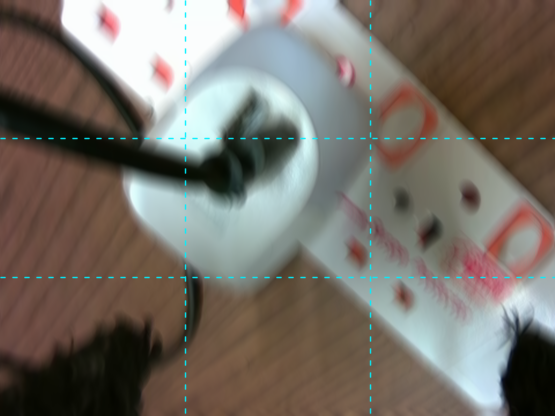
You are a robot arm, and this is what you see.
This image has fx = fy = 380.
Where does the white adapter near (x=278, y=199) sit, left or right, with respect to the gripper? left
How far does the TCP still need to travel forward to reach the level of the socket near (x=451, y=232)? 3.4 cm
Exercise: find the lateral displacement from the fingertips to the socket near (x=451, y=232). right: 3.8 cm
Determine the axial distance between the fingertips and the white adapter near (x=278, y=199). 1.0 cm
